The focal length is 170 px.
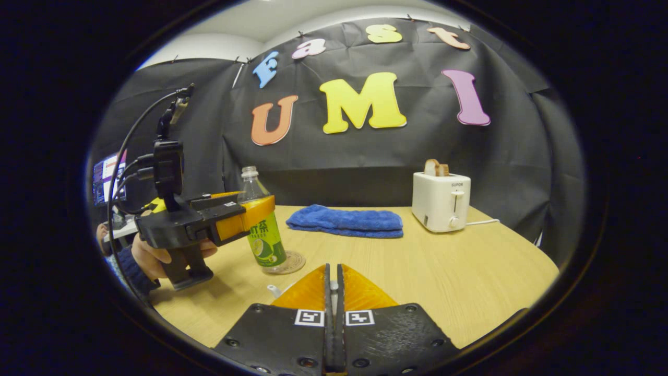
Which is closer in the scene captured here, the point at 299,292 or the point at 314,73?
the point at 299,292

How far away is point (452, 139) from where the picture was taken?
1.666ft

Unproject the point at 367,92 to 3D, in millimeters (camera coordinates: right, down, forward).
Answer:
(142, -511, 627)

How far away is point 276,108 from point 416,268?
3.431ft

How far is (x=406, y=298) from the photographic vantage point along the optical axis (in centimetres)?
18.5

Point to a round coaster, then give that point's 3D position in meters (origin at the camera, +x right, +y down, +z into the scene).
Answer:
(290,262), at (-0.090, 0.158, 0.296)

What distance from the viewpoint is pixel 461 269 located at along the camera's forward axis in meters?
0.212

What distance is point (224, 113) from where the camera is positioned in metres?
0.945

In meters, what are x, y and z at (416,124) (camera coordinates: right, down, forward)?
(0.322, -0.305, 0.563)

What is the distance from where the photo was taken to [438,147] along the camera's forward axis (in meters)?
0.543

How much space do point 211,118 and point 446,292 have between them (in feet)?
4.972

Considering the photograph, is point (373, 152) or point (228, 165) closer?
point (373, 152)

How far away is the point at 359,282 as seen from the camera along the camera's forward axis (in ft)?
0.357

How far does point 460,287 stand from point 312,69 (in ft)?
3.931

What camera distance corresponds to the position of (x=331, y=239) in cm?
41.8

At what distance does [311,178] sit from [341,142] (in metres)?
0.236

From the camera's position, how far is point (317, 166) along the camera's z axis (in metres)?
0.752

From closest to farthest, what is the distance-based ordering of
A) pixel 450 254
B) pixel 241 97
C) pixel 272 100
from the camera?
pixel 450 254
pixel 272 100
pixel 241 97
